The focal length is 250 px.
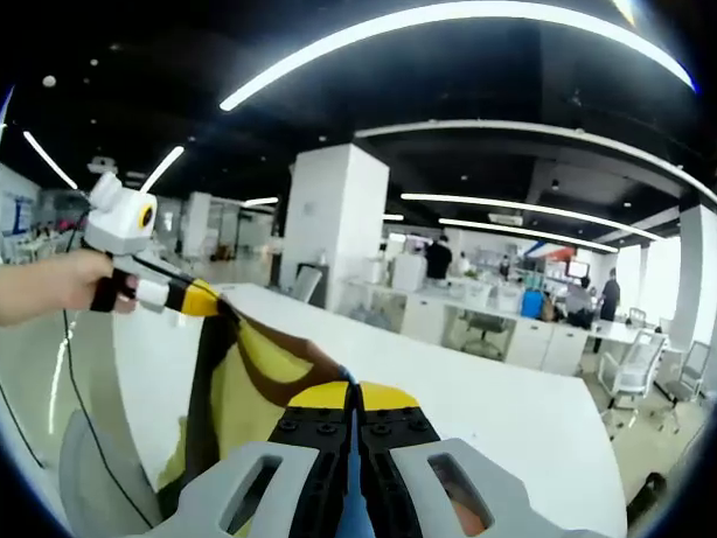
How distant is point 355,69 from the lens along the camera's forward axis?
1856mm

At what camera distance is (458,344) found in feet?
10.170

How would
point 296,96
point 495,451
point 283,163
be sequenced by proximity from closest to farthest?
point 495,451 → point 296,96 → point 283,163

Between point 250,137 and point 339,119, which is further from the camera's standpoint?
point 250,137

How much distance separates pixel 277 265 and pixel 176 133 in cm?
287.8

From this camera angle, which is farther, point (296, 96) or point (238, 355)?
point (296, 96)

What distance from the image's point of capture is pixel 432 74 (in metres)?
1.756

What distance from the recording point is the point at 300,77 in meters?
1.986

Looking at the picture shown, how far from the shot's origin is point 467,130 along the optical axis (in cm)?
237.4

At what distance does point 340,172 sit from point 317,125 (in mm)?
785

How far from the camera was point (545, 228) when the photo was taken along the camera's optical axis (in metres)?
5.694

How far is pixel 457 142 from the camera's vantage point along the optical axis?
275.8 cm

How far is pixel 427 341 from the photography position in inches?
99.53

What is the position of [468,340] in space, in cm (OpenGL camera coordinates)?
(152.0, -97.2, -307.4)

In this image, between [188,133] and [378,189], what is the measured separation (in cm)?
325.9

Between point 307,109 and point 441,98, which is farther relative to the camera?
point 307,109

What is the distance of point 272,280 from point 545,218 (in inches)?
258.89

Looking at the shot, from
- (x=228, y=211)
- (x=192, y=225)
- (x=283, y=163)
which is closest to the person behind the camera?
(x=283, y=163)

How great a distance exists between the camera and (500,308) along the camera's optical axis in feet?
7.121

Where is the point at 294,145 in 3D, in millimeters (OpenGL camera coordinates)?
(-1021, 2015, -3580)

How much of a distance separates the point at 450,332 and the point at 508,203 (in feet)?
10.839

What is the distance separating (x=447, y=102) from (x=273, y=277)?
3543mm

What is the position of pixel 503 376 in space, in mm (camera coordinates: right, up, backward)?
(586, -427, -804)
